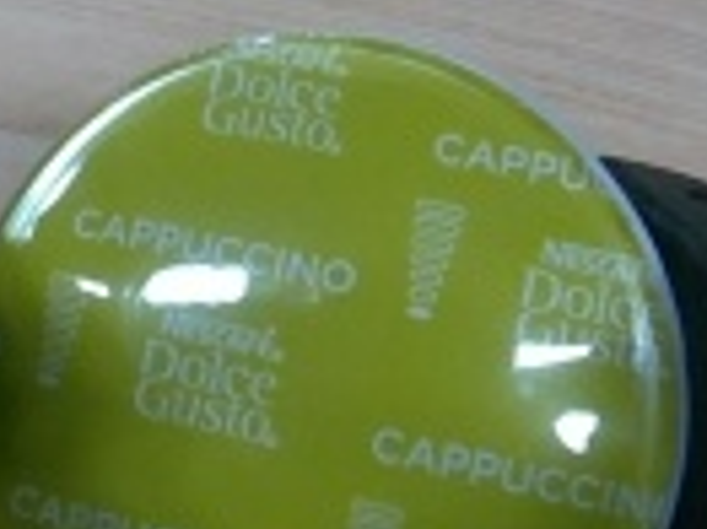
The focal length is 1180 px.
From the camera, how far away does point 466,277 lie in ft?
0.258

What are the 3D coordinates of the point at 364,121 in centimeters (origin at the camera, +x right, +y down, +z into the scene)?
(0.0, -1.0, 8.0)

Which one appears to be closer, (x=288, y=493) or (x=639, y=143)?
(x=288, y=493)

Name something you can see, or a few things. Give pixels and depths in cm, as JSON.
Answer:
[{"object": "coffee capsule", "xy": [321, 391], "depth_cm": 7.8}]

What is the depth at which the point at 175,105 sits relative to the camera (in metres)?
0.081

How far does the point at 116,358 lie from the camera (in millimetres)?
79

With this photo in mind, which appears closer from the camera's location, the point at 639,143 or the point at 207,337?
the point at 207,337

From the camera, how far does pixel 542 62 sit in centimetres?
14.7

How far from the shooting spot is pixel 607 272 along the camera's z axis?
0.260 ft

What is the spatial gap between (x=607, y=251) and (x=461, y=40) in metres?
0.072

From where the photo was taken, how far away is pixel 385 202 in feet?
0.260

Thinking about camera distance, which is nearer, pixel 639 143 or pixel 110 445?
pixel 110 445

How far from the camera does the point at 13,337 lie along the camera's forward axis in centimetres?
8.0

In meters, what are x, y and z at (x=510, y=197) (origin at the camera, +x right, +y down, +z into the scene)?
(0.010, -0.005, 0.079)

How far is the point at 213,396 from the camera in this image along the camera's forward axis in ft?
0.257

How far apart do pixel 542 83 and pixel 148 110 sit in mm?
75
